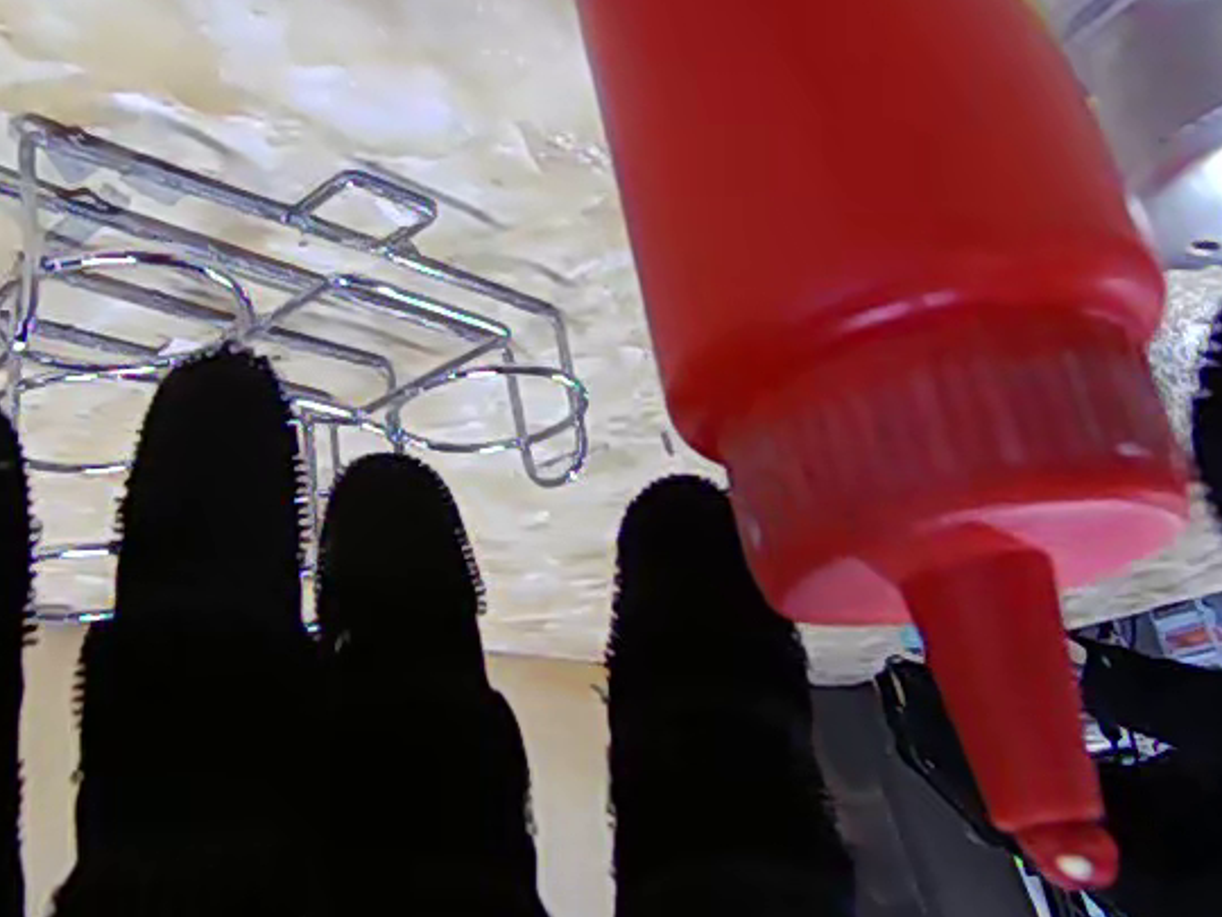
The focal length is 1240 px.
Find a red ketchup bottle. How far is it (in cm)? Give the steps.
Location: (888, 250)
Edge pixels: (637, 260), (1105, 147)
Size in pixels = √((1105 − 637)² + (260 − 147)²) = 481 px
Actual size ≈ 4.2 cm
Distance = focal length × actual size / size in pixels = 1240 × 4.2 / 481 = 10.8 cm
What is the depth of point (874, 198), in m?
0.103
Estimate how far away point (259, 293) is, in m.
0.311
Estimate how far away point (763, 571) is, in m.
0.102
